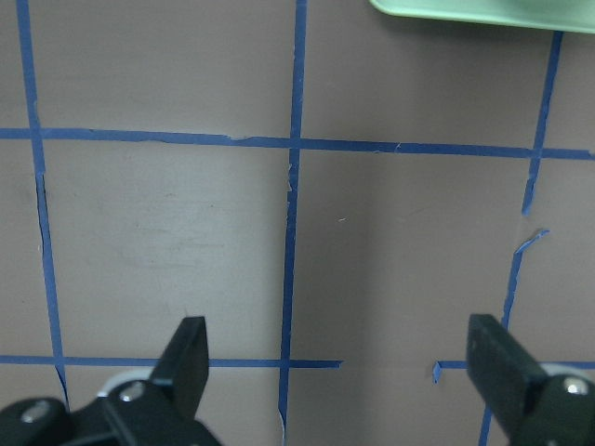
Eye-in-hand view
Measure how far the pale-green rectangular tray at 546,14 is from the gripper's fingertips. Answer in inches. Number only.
15.2
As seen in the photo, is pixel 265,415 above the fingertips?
no
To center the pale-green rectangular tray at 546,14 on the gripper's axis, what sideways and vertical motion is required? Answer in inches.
right: 7.9; up: 6.9
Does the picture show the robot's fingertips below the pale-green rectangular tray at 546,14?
yes
